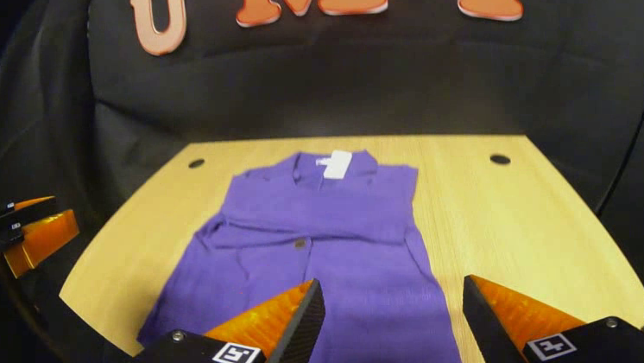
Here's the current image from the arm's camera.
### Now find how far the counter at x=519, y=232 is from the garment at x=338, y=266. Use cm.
30.5 centimetres

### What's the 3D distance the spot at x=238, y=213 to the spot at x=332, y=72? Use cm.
42.4 centimetres

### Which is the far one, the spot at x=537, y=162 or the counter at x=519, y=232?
the spot at x=537, y=162

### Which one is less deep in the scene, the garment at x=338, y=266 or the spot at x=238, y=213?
the garment at x=338, y=266

